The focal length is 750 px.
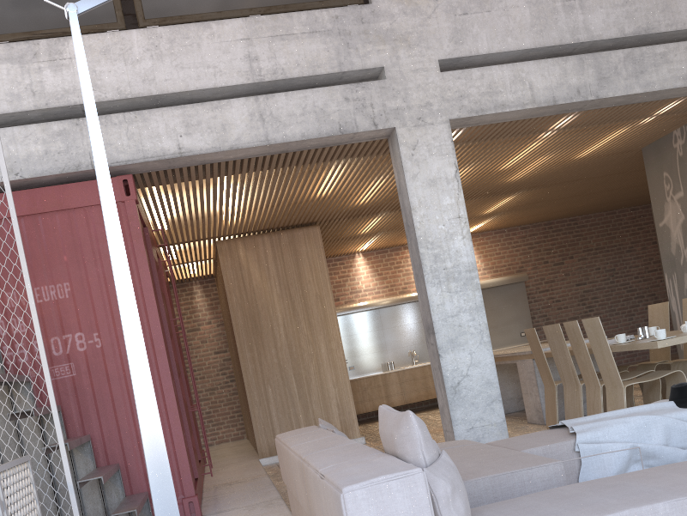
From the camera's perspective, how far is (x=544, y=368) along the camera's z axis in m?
8.23

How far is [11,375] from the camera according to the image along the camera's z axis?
5.74 m

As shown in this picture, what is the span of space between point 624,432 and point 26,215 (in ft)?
16.9

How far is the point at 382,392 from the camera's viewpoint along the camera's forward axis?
538 inches

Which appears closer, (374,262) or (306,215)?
(306,215)

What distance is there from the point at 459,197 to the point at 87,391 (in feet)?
12.5

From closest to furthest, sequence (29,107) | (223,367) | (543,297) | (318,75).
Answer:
(29,107) < (318,75) < (223,367) < (543,297)

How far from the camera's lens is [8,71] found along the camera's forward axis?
672 cm

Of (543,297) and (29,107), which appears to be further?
(543,297)

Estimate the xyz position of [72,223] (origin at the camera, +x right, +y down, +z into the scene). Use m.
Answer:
(-2.35, -0.28, 6.71)

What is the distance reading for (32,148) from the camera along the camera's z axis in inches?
261

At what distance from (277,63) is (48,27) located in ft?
6.46

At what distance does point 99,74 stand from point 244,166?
149cm

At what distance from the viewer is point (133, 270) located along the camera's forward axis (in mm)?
6733

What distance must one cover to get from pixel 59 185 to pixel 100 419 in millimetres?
2043

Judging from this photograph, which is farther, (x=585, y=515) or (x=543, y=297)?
(x=543, y=297)

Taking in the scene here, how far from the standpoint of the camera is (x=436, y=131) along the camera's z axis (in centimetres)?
729

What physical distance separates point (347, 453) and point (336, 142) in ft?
14.1

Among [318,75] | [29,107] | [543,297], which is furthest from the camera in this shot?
[543,297]

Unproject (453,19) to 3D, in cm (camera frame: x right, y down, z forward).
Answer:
(103, -219, 749)

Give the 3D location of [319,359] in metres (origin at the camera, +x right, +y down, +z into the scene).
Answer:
(-0.34, 1.44, 10.66)

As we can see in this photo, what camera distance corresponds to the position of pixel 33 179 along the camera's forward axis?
6.64 meters

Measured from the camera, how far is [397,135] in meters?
7.21
